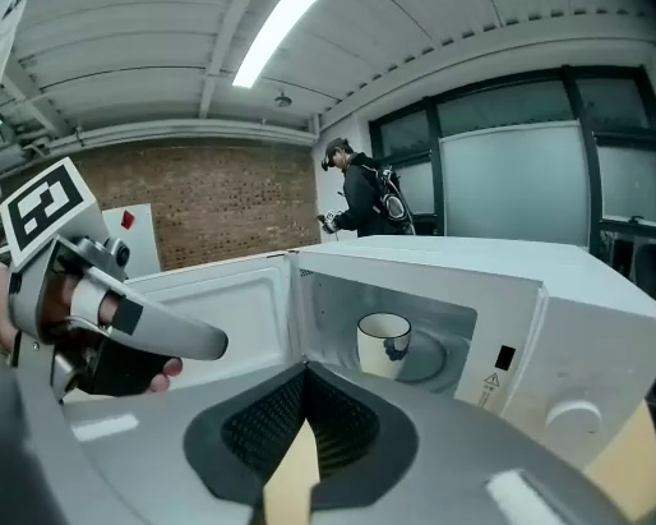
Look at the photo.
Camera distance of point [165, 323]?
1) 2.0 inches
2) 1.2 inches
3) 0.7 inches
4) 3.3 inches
4

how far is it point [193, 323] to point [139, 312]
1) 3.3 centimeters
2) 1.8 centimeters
1

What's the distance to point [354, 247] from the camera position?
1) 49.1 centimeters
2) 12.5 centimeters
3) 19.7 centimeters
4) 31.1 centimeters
4

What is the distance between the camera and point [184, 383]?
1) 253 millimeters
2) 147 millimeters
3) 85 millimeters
1

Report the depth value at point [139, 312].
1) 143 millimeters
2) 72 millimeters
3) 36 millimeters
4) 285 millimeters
2

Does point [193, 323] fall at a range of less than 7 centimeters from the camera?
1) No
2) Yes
1

